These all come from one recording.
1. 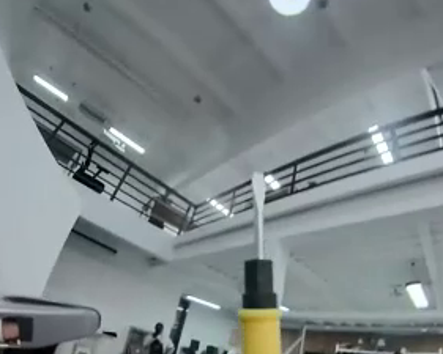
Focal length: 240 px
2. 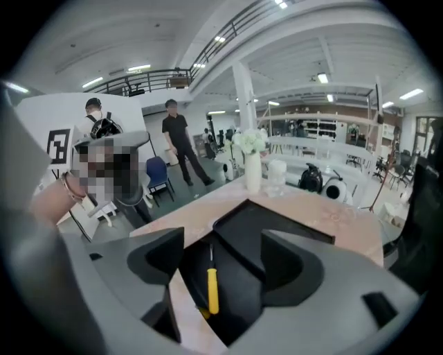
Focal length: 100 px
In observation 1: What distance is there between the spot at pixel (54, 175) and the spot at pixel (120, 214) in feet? The spot at pixel (120, 214) lies at a distance from the spot at pixel (54, 175) of about 6.4 feet.
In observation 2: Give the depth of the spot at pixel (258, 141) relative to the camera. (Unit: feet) The depth of the spot at pixel (258, 141) is 1.2 feet.
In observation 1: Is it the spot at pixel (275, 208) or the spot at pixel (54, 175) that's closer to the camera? Of the spot at pixel (275, 208) and the spot at pixel (54, 175), the lower depth value goes to the spot at pixel (54, 175).
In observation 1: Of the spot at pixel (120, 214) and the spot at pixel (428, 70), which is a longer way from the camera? In terms of distance to the camera, between the spot at pixel (120, 214) and the spot at pixel (428, 70) the larger belongs to the spot at pixel (120, 214).
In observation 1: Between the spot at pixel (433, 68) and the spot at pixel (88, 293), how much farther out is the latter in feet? The front-to-back separation from the spot at pixel (433, 68) back to the spot at pixel (88, 293) is 4.4 feet.
